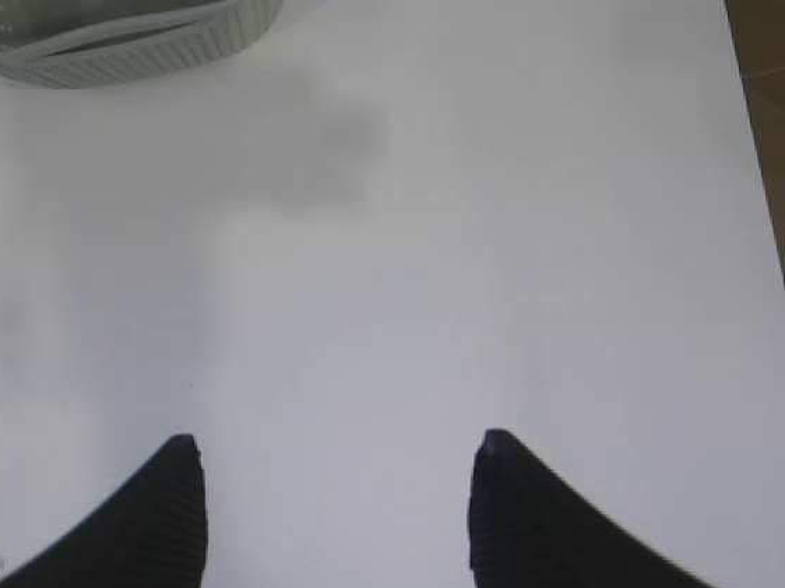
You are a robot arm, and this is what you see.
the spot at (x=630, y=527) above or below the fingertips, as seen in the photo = below
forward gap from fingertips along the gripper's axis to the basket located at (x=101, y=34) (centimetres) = 15
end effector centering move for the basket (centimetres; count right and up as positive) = [-7, 6]
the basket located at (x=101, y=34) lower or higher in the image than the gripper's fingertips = higher
